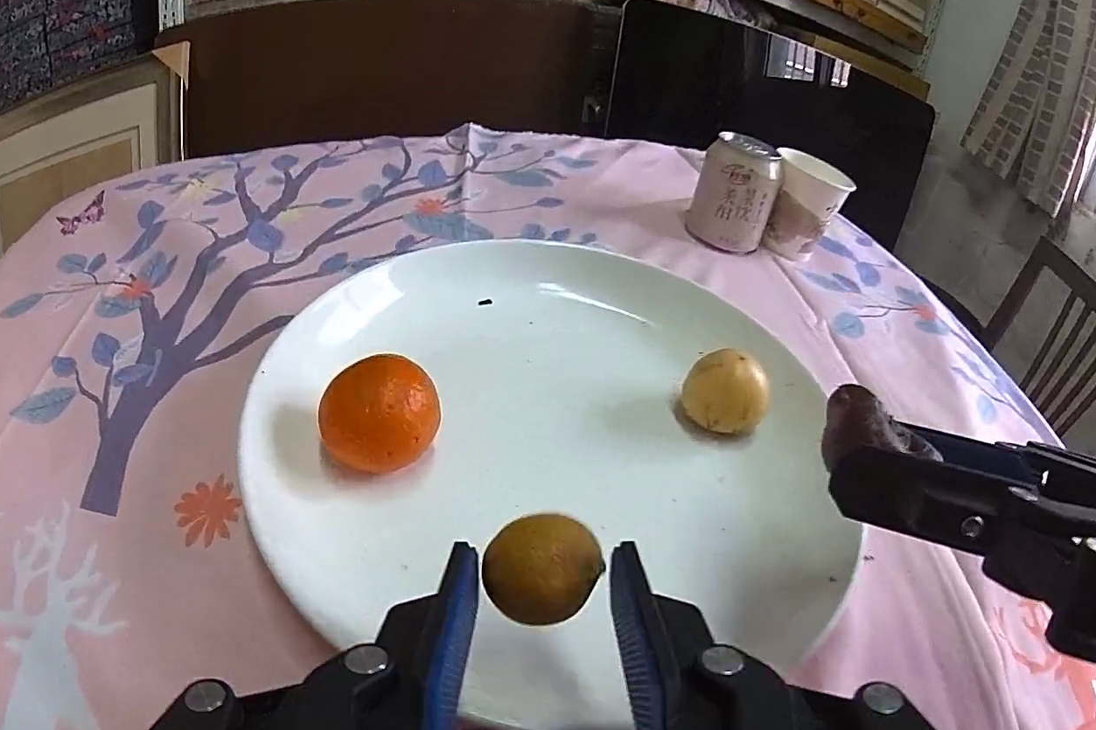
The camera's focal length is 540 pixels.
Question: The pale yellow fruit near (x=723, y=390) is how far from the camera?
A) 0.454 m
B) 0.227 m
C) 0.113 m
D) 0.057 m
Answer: B

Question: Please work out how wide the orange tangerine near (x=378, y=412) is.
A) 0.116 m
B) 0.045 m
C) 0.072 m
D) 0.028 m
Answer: B

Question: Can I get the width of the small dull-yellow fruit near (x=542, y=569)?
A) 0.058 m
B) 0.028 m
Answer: B

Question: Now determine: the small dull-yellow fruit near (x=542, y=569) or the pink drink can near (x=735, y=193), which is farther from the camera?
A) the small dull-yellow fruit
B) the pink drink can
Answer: B

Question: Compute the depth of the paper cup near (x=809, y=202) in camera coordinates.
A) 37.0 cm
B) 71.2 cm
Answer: A

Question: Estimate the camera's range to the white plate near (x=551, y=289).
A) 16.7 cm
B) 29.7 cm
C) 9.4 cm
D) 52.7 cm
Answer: B

